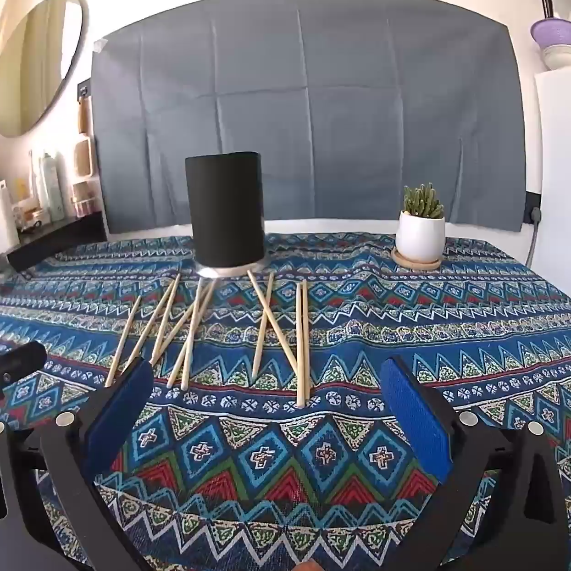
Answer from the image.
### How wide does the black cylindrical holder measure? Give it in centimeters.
9.7cm

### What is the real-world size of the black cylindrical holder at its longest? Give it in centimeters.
15.9cm

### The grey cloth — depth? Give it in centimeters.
48.9cm

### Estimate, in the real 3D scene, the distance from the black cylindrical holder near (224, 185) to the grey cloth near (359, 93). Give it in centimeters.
41.3cm

